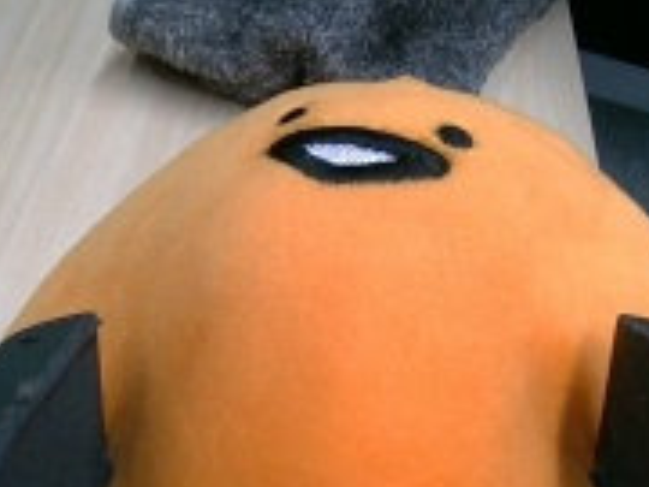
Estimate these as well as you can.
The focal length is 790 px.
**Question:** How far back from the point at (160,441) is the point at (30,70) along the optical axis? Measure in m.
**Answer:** Relative to the point at (160,441), the point at (30,70) is further back by 0.200 m.

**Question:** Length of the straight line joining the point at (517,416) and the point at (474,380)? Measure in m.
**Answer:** The point at (517,416) and the point at (474,380) sit about 0.006 m from each other.

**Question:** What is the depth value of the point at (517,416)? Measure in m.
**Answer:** In camera coordinates, the point at (517,416) has a depth of 0.085 m.

